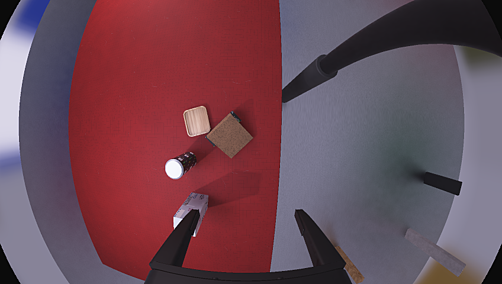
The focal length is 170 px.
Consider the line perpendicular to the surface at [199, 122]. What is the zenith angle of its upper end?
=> 0 degrees
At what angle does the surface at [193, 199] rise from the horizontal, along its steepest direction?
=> 90 degrees
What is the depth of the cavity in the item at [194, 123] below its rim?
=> 0.3 inches
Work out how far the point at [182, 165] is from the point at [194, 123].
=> 6.6 inches
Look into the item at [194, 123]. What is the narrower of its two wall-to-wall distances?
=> 2.7 inches
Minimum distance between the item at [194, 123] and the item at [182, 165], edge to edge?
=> 2.0 inches
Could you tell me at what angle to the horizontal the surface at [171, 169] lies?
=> 0 degrees
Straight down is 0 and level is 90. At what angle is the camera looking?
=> 6 degrees
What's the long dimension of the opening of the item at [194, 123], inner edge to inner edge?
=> 3.1 inches
